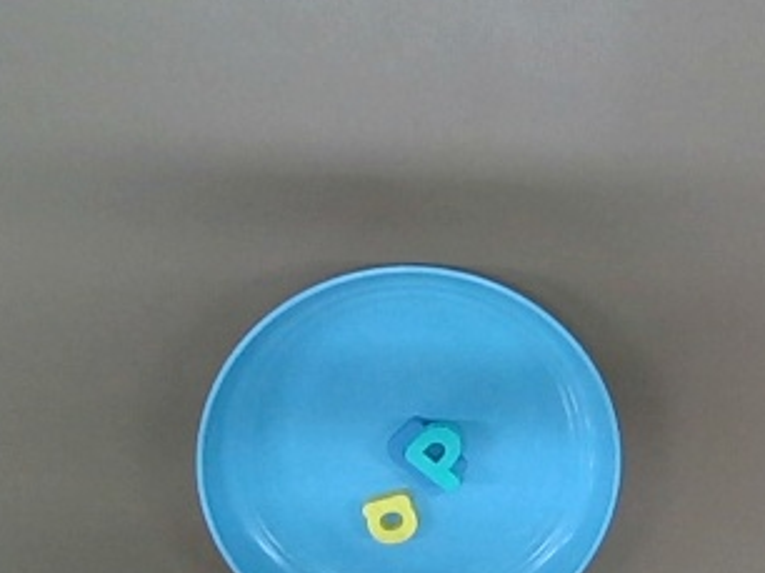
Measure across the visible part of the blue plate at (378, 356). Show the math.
True size ≈ 19.6 cm
Opposite edges: (198, 460), (618, 460)
Size in pixels = 618 - 198 = 420 px
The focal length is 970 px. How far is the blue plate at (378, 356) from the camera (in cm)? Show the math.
Depth = focal length × true size / size in pixels = 970 × 19.6 / 420 = 45.3 cm
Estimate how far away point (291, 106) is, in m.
0.43
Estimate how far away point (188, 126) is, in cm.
43.4
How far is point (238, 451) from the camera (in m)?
0.46
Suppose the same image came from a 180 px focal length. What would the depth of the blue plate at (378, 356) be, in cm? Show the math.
Depth = focal length × true size / size in pixels = 180 × 19.6 / 420 = 8.4 cm
